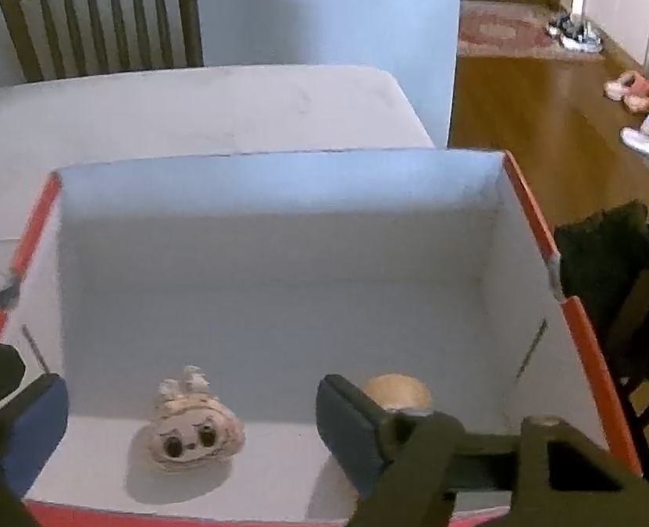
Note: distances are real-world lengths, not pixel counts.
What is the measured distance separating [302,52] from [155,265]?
1057mm

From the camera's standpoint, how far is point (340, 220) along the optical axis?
36.5 centimetres

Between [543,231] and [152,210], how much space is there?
229 millimetres

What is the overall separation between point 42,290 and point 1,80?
126.0 centimetres

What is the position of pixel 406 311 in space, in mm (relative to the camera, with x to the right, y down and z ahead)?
(56, 32, 388)

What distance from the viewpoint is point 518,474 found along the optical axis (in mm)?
76

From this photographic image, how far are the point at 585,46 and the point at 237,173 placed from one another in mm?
2694

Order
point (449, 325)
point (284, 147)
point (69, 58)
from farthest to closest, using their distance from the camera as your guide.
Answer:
point (69, 58)
point (284, 147)
point (449, 325)

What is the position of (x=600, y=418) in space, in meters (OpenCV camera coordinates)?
(0.118, 0.063, 0.218)

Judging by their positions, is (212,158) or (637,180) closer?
(212,158)

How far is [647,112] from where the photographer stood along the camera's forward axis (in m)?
2.072

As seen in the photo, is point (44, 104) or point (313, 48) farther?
point (313, 48)

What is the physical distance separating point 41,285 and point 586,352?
27.8 cm

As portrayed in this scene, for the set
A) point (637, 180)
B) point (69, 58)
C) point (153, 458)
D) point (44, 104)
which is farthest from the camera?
point (637, 180)

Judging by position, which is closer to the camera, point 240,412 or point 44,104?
point 240,412

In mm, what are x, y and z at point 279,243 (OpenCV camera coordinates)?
(-29, -13, 376)

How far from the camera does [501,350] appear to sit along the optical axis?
0.350 meters

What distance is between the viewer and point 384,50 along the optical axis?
132.6 cm

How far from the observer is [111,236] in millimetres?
359

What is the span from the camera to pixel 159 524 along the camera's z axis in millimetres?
180

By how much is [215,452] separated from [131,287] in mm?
151

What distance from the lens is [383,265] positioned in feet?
1.283

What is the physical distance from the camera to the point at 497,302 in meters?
0.363
